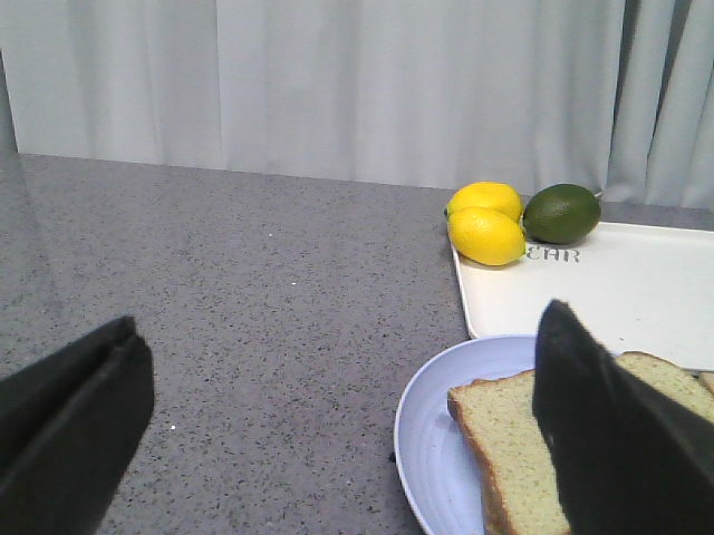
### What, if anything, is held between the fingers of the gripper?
The gripper does not appear to be holding anything.

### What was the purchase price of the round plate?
The price of the plate cannot be determined from the photograph.

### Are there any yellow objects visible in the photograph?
Yes, there are.

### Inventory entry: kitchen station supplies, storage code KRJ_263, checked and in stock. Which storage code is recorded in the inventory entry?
KRJ_263

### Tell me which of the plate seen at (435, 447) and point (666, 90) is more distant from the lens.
point (666, 90)

